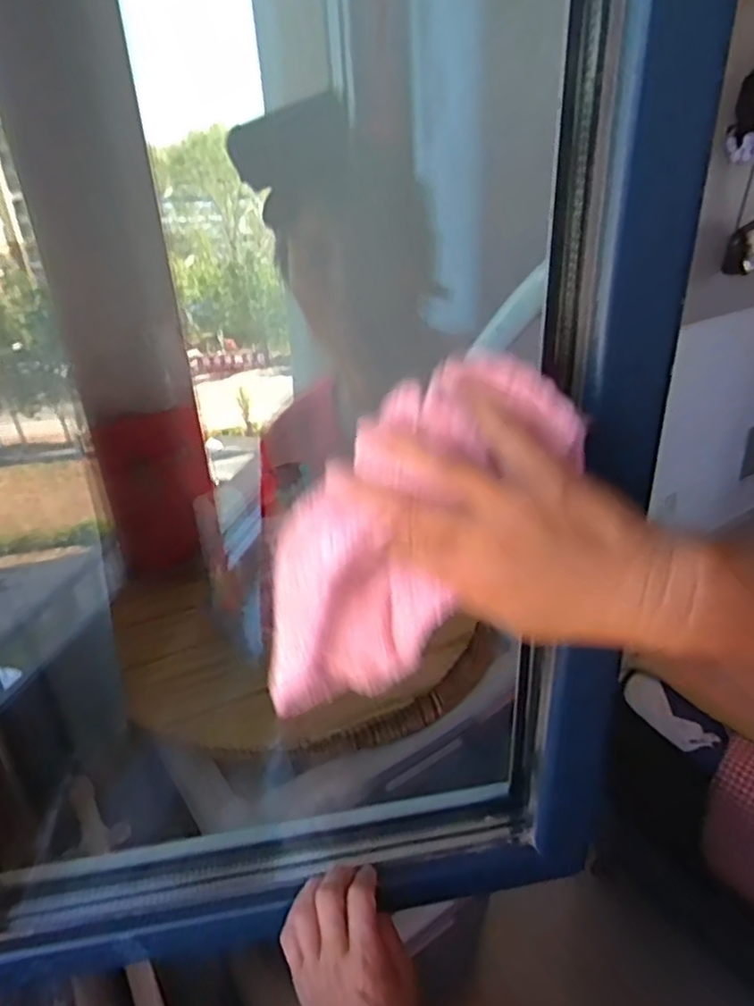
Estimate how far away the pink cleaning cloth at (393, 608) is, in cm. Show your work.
Opposite edges: (552, 381), (278, 716)
True size ~ 21.4 cm
Apparent size = sqrt((552 - 278)**2 + (716 - 381)**2) = 433 px
Focal length ~ 640 px
Depth = focal length * true size / apparent size = 640 * 21.4 / 433 = 31.6 cm
